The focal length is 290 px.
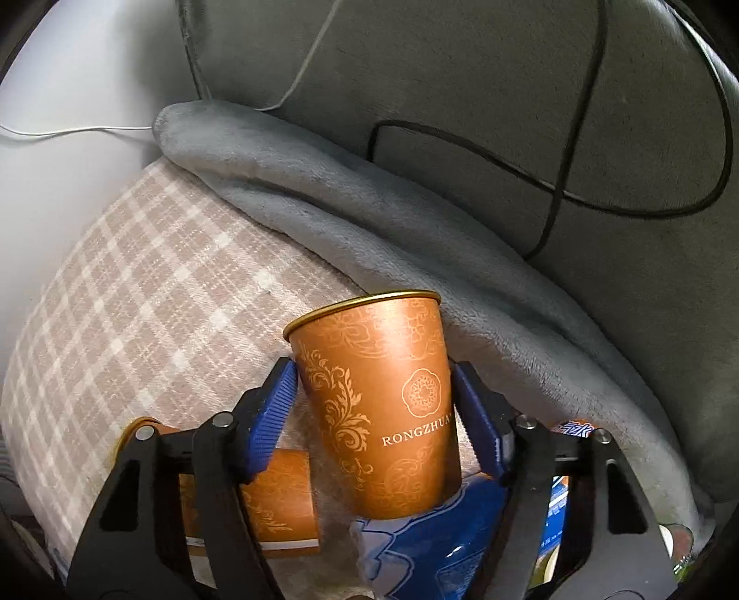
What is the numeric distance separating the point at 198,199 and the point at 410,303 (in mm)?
192

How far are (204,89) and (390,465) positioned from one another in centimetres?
34.6

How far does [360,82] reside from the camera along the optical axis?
0.12 m

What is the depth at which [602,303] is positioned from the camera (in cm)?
10.4

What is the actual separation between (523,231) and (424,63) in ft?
0.28

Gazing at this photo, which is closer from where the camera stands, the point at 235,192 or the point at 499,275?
the point at 499,275

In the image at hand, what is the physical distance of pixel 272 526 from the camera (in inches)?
2.71

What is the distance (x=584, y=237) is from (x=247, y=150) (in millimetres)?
190

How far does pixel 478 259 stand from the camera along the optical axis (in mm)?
128

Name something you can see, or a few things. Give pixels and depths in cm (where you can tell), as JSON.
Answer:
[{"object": "blue snack bag", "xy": [439, 545]}, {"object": "folded grey blanket", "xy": [369, 207], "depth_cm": 14.2}, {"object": "orange paper cup", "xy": [387, 406], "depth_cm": 8.8}]

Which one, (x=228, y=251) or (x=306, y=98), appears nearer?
(x=306, y=98)

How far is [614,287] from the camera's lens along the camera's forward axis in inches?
3.70

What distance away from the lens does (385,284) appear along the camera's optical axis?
14.4 cm

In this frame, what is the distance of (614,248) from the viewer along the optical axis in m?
0.08

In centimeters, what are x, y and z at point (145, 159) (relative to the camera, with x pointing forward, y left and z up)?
(24.1, 28.1, 16.4)

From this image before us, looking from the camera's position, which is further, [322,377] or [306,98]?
[306,98]

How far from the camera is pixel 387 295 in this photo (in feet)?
0.32

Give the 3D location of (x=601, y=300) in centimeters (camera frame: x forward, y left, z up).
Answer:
(10.4, -11.1, -0.4)
